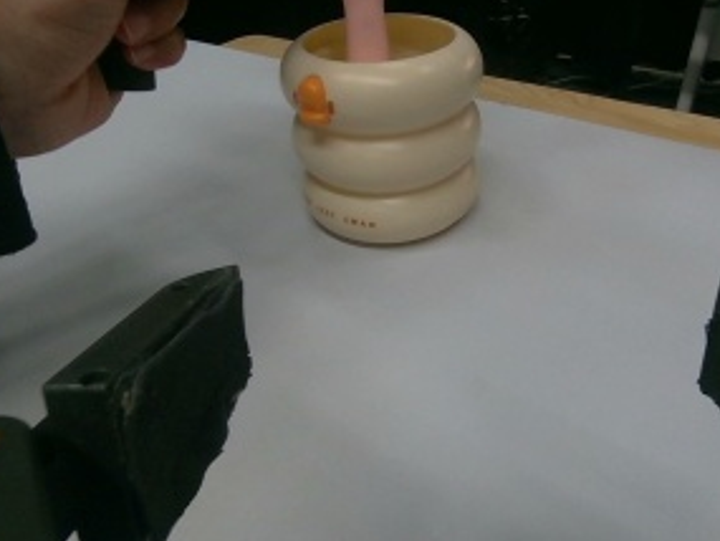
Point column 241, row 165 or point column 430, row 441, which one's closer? Point column 430, row 441.
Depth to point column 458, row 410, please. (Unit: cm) Roughly 21.4 cm.
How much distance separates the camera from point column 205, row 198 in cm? Roughly 36.0 cm.
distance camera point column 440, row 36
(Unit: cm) Roughly 28.4 cm.
